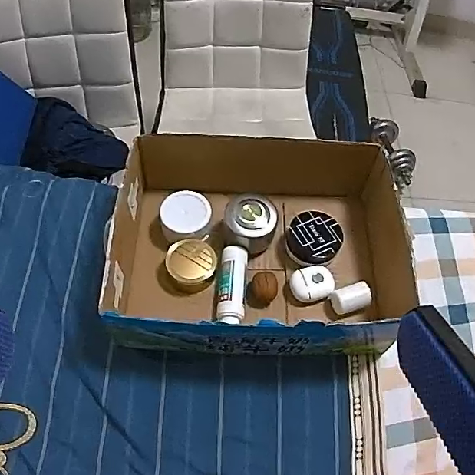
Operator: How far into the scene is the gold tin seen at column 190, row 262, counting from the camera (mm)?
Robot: 571
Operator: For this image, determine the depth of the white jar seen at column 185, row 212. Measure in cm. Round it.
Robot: 60
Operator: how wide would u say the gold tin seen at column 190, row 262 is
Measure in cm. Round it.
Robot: 6
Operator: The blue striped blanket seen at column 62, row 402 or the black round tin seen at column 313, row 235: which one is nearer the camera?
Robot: blue striped blanket
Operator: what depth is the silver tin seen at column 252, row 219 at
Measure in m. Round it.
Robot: 0.58
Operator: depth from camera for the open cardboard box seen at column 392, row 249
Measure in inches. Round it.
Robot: 21
